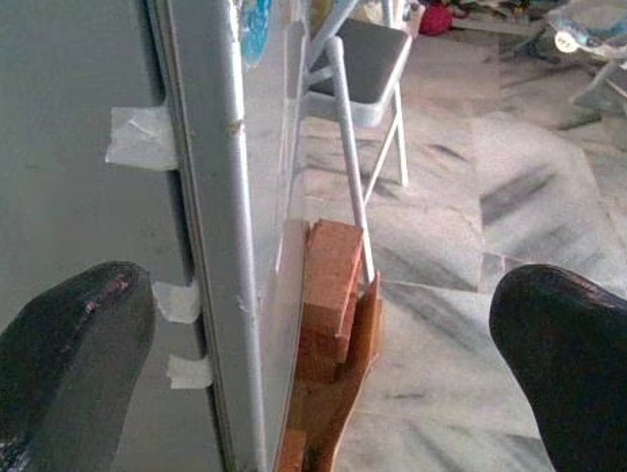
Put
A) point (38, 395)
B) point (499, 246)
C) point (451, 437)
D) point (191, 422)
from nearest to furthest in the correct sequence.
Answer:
point (38, 395) < point (191, 422) < point (451, 437) < point (499, 246)

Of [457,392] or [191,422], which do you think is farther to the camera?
[457,392]

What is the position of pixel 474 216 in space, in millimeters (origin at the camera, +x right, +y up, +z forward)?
(390, 47, 1362)

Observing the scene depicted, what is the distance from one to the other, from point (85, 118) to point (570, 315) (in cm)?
25.0

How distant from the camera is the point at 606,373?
0.072m

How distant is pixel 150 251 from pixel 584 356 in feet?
0.945

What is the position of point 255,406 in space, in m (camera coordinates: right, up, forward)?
(-0.049, -0.141, 0.453)

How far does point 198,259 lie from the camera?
1.098 feet

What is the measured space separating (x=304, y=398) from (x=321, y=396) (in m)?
0.030

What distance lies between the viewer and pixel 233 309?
14.31 inches

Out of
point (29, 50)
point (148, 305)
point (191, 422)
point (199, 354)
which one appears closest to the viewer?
point (148, 305)

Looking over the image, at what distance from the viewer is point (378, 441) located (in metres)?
0.895

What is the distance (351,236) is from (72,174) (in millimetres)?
705

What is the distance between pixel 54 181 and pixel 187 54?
0.113 meters

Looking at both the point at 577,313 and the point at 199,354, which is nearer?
the point at 577,313

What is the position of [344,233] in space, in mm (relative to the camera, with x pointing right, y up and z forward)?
(53, 3, 975)

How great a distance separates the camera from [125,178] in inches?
11.53

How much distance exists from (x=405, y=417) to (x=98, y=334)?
925 mm

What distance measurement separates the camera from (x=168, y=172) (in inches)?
11.40

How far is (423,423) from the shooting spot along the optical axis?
0.925 m

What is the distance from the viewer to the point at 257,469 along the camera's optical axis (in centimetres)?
54.7

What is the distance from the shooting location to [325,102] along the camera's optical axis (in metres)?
0.920
